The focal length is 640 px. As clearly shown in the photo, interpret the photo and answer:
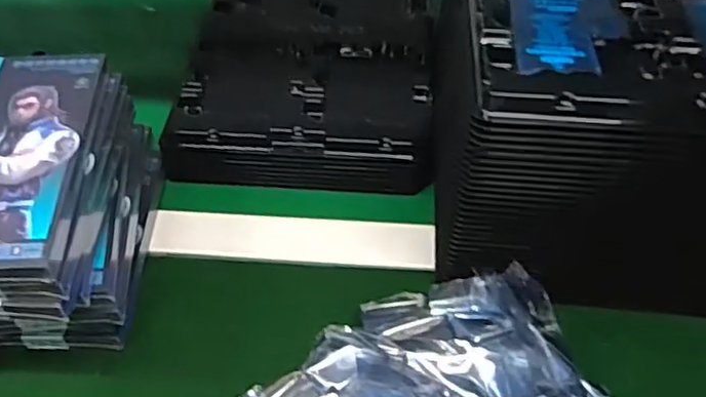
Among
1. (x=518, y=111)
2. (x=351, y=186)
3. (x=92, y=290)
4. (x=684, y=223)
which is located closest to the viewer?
(x=518, y=111)

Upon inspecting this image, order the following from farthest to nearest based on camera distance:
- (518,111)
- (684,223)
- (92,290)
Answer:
(684,223) → (92,290) → (518,111)

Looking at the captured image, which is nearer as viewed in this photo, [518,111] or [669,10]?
[518,111]

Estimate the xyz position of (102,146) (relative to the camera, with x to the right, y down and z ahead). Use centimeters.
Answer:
(-15.7, -3.3, 38.6)

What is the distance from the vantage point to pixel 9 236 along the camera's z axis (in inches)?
12.39

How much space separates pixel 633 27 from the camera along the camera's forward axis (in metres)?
0.384

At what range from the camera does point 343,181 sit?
0.518 m

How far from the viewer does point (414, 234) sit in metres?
0.474

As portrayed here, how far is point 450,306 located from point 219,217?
19.2 centimetres

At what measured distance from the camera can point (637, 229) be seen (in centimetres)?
43.7

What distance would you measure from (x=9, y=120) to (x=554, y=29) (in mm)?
329

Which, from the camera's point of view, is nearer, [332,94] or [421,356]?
[421,356]

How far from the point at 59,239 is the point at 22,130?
0.278ft

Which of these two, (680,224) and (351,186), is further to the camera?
(351,186)

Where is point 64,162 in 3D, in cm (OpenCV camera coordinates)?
(-16.3, -2.0, 34.8)

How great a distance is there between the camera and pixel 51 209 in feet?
1.073

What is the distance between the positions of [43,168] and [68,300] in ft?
0.246

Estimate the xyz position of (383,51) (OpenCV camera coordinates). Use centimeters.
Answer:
(2.6, -13.1, 56.7)

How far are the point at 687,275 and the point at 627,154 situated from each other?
12.5 centimetres

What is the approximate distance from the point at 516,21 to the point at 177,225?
0.287m

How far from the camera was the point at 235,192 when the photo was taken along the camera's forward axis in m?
0.596

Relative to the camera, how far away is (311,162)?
19.87 inches

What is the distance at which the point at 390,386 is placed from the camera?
37.9cm
